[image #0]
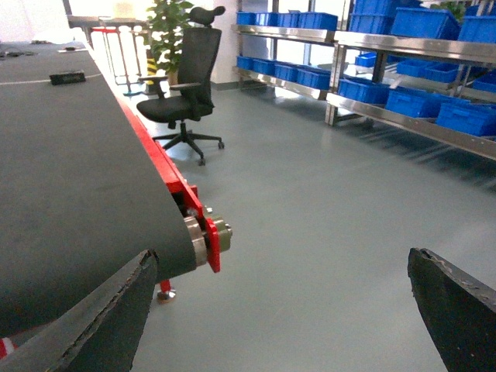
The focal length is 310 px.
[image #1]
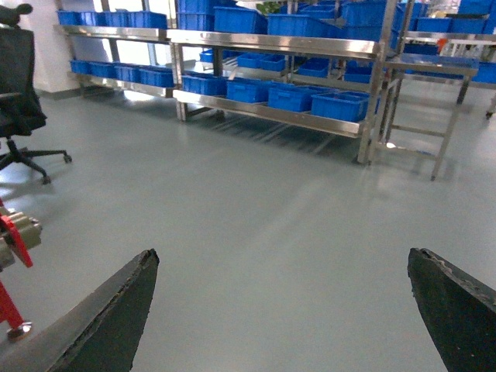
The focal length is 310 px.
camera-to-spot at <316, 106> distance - 237.5cm
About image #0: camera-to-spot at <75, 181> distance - 60.6cm
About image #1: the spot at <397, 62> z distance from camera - 212.7cm
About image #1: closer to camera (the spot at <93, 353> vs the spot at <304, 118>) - The spot at <93, 353>
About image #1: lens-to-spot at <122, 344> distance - 7.9cm
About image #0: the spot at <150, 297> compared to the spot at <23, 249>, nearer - The spot at <150, 297>
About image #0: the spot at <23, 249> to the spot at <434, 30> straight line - 261.7cm
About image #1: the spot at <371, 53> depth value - 206.2cm
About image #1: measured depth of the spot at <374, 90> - 219.6cm
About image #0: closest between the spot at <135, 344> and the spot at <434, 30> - The spot at <135, 344>
